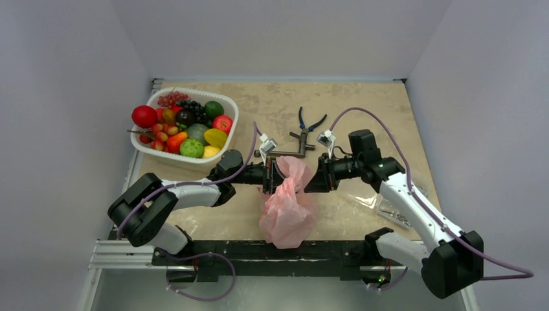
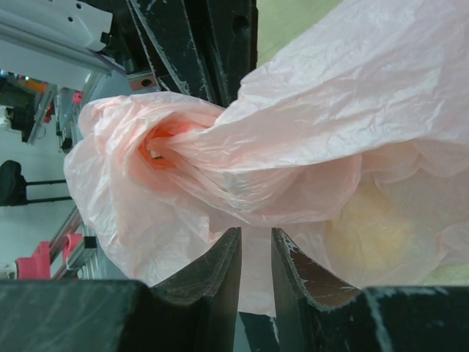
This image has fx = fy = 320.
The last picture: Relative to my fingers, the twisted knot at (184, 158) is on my left.
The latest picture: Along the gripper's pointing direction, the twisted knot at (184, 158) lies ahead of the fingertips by 21 mm.
